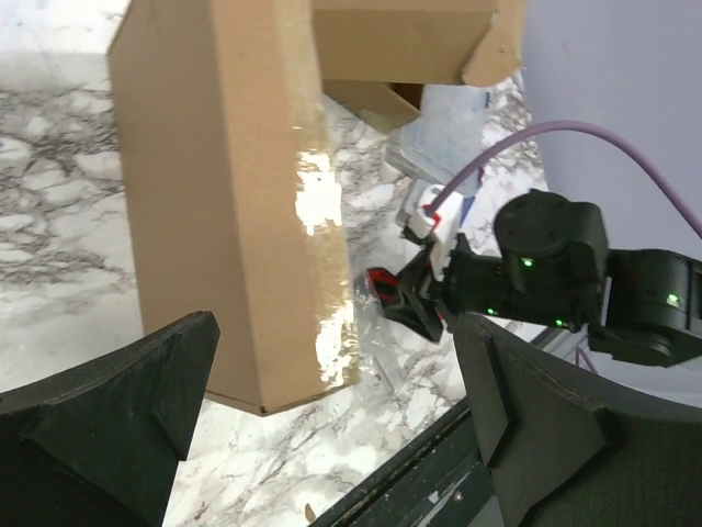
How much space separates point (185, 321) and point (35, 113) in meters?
0.281

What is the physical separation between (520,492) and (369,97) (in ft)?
1.454

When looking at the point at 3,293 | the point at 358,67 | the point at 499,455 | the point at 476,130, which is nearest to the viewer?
the point at 499,455

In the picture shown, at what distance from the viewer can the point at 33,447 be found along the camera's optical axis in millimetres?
65

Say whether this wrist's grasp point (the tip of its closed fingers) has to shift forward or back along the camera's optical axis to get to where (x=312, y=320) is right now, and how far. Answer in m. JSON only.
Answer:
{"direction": "forward", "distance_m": 0.073}

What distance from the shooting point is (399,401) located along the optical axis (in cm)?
50.9

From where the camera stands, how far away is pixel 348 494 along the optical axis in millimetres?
448

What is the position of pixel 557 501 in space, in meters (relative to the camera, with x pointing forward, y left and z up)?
(0.079, -0.038, -0.043)

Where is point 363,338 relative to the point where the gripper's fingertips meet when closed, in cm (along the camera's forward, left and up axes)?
(33.2, -1.7, -5.9)

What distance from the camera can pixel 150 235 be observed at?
29.9cm

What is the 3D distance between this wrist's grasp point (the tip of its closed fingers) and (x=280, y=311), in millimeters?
69

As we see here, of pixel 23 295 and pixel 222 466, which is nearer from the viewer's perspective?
pixel 23 295

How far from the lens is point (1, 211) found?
0.290 meters

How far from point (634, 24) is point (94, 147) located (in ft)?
2.555

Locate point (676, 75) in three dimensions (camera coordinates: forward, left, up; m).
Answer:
(0.649, -0.491, 0.295)

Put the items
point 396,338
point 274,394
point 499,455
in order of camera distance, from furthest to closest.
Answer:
point 396,338 > point 274,394 > point 499,455

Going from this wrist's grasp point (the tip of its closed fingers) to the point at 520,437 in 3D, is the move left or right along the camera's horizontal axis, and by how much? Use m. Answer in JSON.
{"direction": "right", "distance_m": 0.044}

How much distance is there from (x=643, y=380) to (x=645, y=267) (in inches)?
24.41

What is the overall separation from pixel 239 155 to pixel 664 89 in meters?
0.741

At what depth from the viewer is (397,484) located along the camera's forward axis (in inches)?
19.33

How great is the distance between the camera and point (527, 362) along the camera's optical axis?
3.80 inches

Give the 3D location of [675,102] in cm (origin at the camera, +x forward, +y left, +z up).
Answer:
(65.8, -49.6, 25.7)

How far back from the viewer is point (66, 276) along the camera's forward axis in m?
0.310

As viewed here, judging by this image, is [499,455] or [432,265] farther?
[432,265]

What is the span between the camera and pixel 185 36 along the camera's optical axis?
0.731 ft

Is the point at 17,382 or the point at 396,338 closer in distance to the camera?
the point at 17,382

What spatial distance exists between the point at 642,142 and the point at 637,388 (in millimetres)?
456
